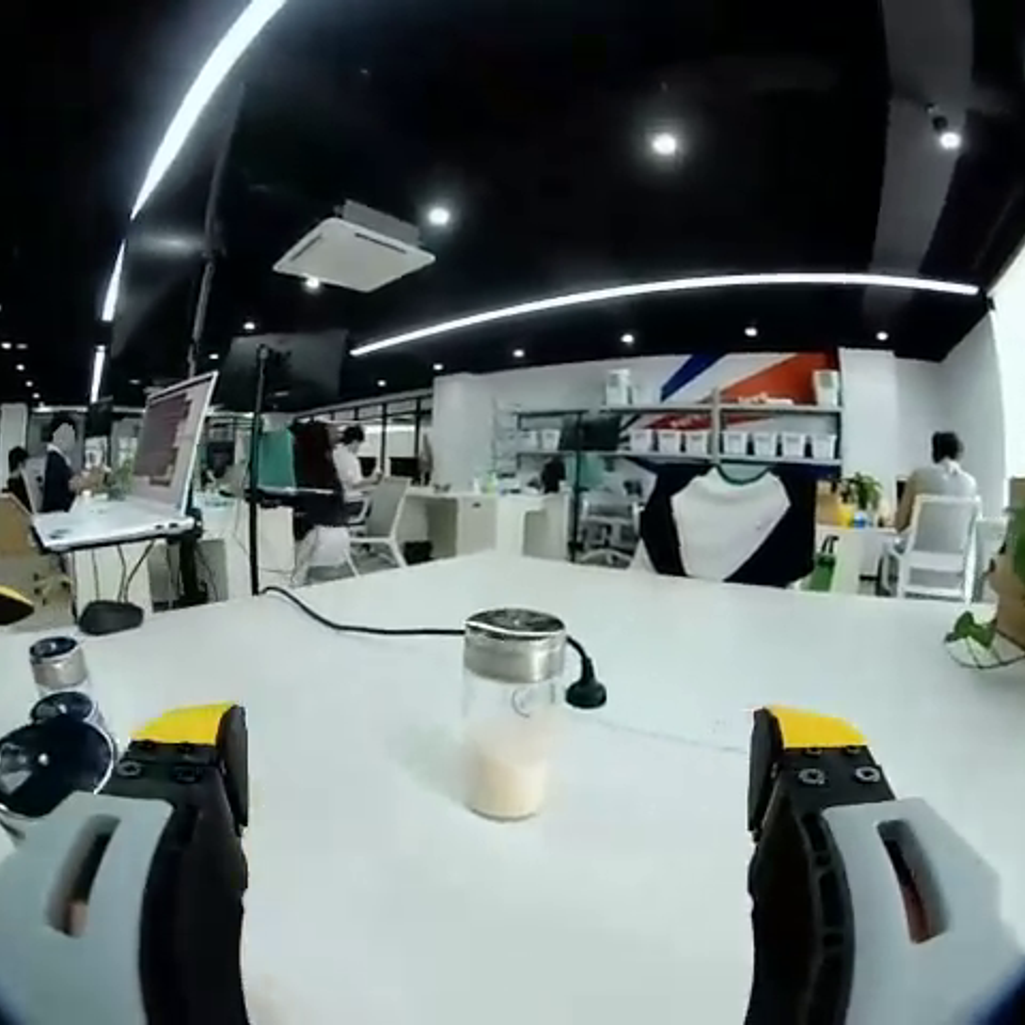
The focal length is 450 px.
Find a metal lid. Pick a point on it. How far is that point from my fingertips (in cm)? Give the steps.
Where the fingertips would meet: pixel (536, 695), depth ≈ 12.8 cm
Metal lid: pixel (515, 645), depth ≈ 21.2 cm
Ahead = object depth − fingertip depth = 21.2 − 12.8 = 8.4 cm
Right of the fingertips ≈ -0.3 cm
Down from the fingertips ≈ 1.0 cm
Total distance = √(ahead² + right² + down²) = √(8.4² + (-0.3)² + 1.0²) = 8.5 cm
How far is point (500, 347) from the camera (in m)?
5.359
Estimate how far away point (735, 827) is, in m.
0.192
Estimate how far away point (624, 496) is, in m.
4.873
